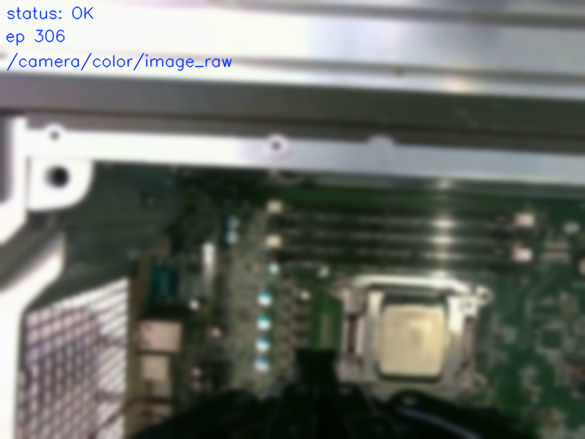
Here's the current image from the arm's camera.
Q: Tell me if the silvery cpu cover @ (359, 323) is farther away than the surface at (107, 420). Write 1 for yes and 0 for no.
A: 1
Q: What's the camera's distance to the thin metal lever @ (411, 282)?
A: Approx. 22.9 cm.
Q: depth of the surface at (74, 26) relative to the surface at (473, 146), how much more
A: Approx. 16.9 cm.
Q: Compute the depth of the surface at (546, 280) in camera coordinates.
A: Approx. 23.0 cm.
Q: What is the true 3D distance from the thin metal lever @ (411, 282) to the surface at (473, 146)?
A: Approx. 16.3 cm.
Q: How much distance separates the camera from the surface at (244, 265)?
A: Approx. 23.1 cm.
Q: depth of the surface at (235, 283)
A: Approx. 23.2 cm.
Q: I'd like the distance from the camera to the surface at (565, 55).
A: Approx. 25.0 cm.
